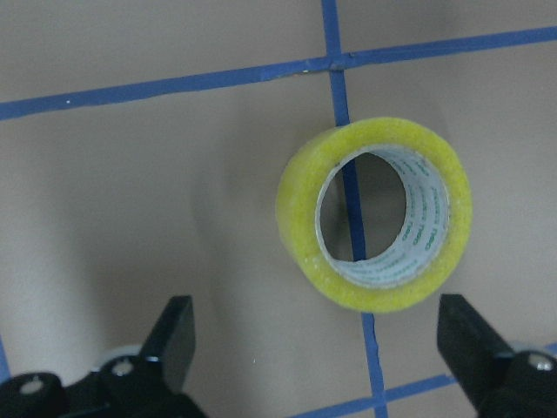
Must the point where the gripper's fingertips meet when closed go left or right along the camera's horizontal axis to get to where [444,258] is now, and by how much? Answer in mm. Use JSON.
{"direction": "right", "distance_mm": 82}

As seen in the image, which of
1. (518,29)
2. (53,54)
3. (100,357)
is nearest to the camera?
(53,54)

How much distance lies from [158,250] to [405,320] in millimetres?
179

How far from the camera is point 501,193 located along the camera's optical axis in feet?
0.965

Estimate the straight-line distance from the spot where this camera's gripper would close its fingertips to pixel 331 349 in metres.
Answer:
0.143

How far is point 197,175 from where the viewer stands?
0.259 m

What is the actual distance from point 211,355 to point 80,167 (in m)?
0.147

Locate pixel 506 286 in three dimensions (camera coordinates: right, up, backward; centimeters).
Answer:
(16.4, -5.9, -30.3)

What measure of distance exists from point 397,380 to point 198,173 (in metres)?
0.206

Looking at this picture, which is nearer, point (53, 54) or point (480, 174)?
point (53, 54)

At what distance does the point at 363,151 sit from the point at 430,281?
8.7cm

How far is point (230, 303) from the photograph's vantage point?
27.1 cm

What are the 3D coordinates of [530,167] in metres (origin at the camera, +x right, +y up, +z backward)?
(0.178, 0.029, -0.295)

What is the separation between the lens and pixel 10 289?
0.248m

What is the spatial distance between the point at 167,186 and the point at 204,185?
0.023 meters

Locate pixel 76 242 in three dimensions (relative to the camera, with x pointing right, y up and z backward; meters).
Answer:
(-0.130, -0.022, -0.252)

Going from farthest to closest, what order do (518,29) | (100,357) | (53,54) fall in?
(518,29), (100,357), (53,54)

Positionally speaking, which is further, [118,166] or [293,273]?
[293,273]

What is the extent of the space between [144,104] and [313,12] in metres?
0.121

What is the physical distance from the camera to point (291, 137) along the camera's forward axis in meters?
0.265

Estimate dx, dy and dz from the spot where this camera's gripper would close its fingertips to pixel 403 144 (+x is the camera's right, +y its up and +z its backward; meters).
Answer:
(0.054, 0.074, -0.067)

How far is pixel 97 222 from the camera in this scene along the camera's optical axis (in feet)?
0.828

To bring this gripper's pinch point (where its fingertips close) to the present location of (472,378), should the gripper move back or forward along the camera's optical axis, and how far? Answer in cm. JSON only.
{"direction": "back", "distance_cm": 4.2}

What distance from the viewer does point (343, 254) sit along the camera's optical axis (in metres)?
0.280

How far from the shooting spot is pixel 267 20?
255 millimetres

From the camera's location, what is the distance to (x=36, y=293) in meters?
0.251
